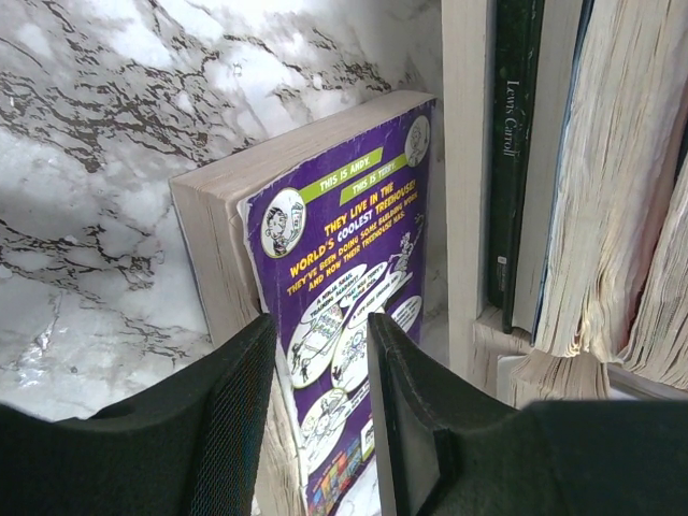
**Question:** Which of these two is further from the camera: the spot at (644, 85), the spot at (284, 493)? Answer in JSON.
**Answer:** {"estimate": "spot at (284, 493)"}

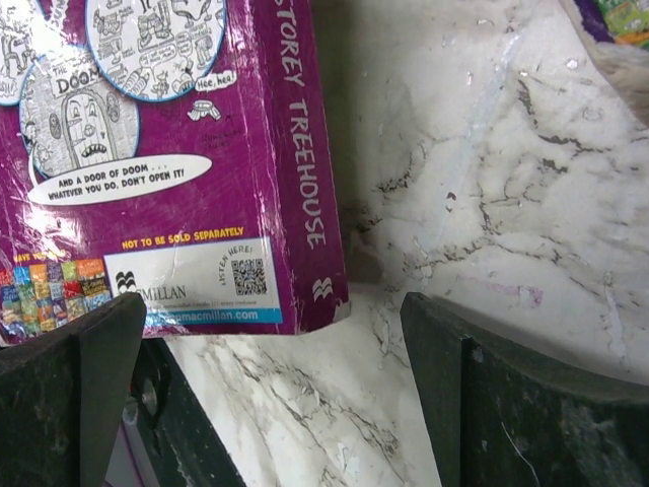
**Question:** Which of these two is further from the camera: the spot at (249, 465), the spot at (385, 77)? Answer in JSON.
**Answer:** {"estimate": "spot at (249, 465)"}

